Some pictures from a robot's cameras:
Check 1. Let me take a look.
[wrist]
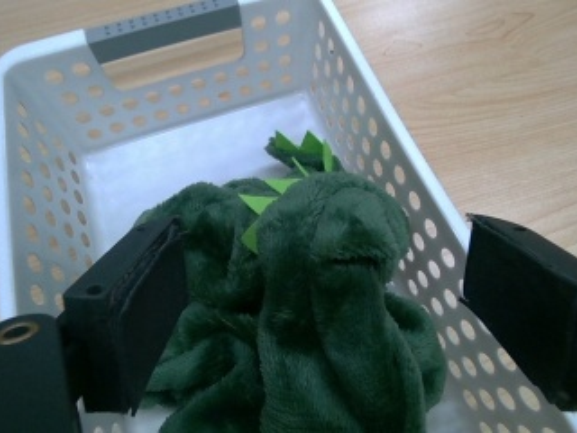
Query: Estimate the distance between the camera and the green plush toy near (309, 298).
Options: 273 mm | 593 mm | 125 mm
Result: 125 mm
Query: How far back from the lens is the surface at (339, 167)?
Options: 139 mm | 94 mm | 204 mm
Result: 204 mm
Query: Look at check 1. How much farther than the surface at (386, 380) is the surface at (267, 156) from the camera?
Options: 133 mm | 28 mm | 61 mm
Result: 133 mm
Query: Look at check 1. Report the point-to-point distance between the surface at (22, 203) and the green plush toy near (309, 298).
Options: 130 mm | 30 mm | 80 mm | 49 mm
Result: 130 mm
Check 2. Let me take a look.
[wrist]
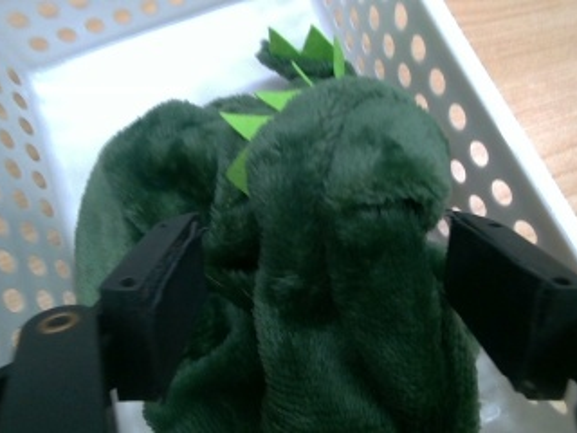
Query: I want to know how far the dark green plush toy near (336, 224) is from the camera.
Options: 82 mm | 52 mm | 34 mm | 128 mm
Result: 82 mm
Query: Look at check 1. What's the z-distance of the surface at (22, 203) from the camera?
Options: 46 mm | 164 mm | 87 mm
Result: 164 mm
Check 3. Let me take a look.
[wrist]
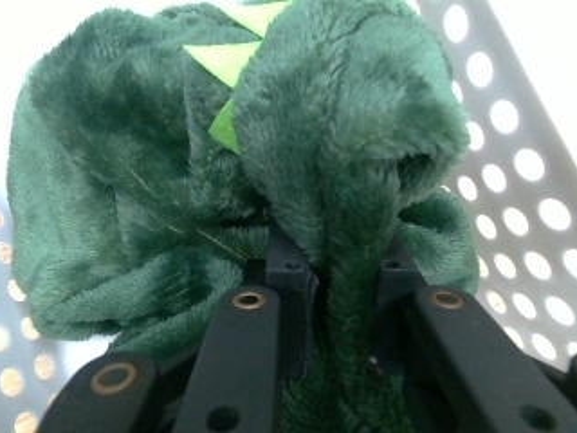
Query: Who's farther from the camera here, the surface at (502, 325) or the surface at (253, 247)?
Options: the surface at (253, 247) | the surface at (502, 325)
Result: the surface at (502, 325)
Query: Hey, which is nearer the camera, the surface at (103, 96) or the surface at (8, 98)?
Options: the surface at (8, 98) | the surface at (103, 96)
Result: the surface at (103, 96)
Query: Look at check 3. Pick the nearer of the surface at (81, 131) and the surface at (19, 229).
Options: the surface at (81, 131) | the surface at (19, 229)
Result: the surface at (81, 131)
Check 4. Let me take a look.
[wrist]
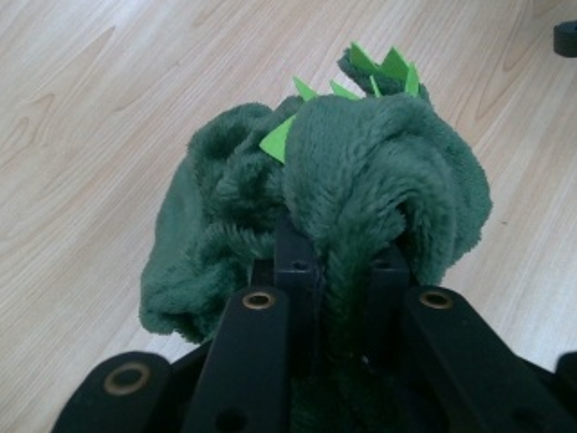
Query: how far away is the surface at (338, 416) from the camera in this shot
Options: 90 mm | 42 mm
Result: 90 mm
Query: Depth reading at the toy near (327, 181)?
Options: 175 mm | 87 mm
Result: 87 mm
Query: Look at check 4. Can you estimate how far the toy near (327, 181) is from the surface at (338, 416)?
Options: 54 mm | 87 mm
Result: 54 mm
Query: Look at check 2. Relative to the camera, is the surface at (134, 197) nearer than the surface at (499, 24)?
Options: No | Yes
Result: Yes
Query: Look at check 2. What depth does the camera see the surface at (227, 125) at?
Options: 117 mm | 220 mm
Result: 117 mm
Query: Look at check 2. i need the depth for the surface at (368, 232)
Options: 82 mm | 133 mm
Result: 82 mm
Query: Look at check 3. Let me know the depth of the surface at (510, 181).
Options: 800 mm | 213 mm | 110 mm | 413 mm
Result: 110 mm
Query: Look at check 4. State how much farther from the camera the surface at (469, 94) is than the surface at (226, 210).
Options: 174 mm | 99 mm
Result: 174 mm
